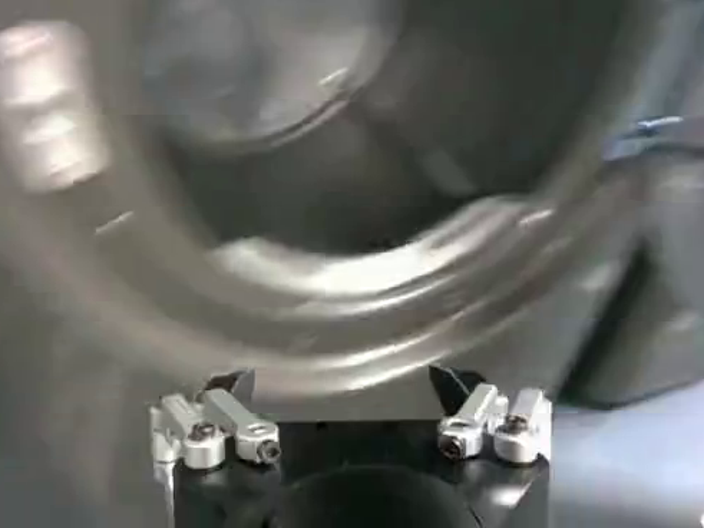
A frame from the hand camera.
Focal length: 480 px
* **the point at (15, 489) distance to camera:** 63.0 cm
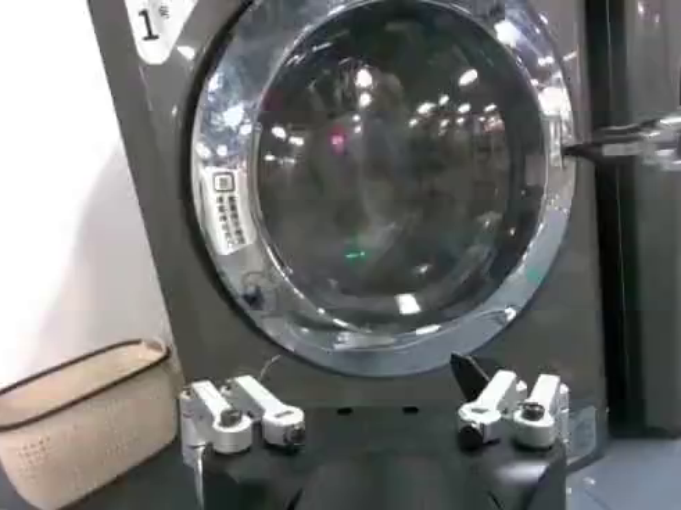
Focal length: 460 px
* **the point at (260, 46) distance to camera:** 56.1 cm
